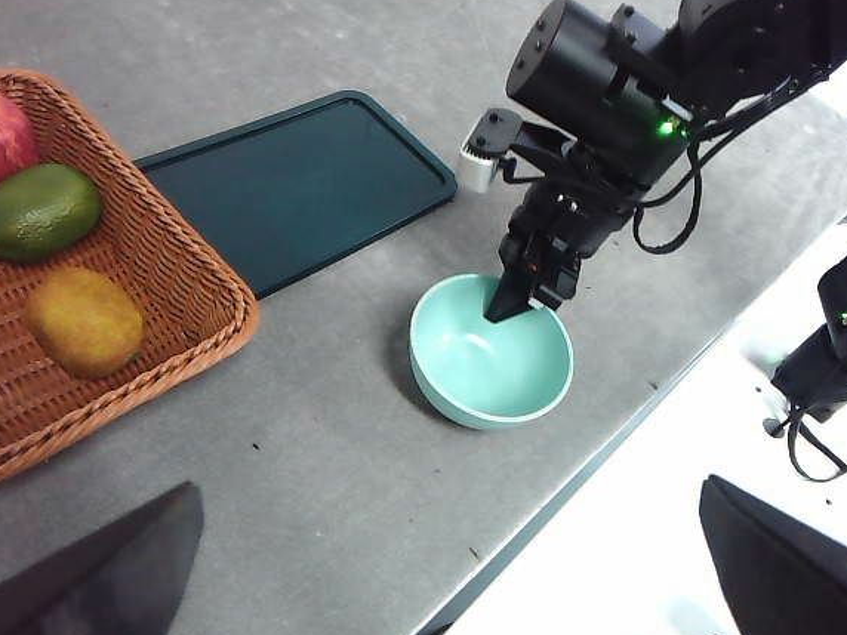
How far do the fingertips need to slide left or right to match up with the yellow-orange fruit in cm? Digits only. Use signs: + is right.
Answer: -21.9
How far forward, along the gripper's axis, is the wicker basket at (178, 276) from the tips of the jaws in cm? Digits only.
Answer: 33.3
left or right for the wicker basket
Answer: left
How far to go forward till I'm level with the yellow-orange fruit in cm? Digits only.
Answer: 27.4
